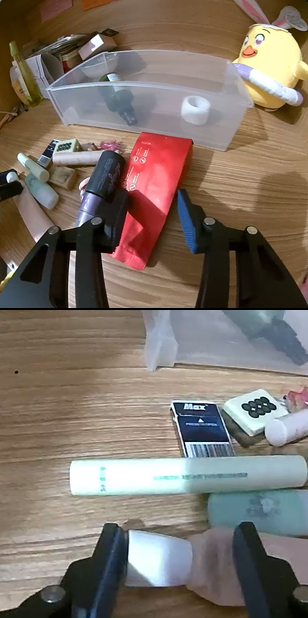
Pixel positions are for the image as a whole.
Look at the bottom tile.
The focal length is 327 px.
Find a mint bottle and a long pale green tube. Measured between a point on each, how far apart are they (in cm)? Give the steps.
Mint bottle: at (278, 512), depth ≈ 14.1 cm
Long pale green tube: at (188, 474), depth ≈ 13.8 cm
Offset in the image plane ≈ 4.5 cm
Depth offset = 14.1 - 13.8 = 0.3 cm
Straight-line distance = √(offset in the image plane² + depth offset²) = √(4.5² + 0.3²) = 4.5 cm
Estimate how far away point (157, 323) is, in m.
0.19
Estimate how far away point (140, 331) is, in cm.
24.1
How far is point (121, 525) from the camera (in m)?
0.14
